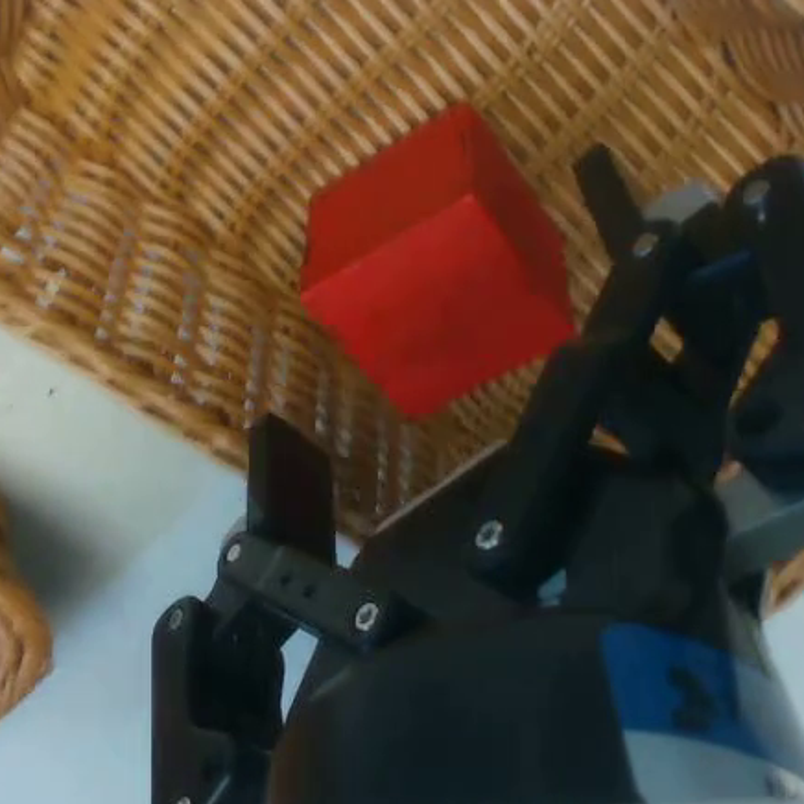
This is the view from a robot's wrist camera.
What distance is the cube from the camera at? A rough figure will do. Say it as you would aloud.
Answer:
Ten inches
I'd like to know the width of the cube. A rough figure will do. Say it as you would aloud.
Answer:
Three inches
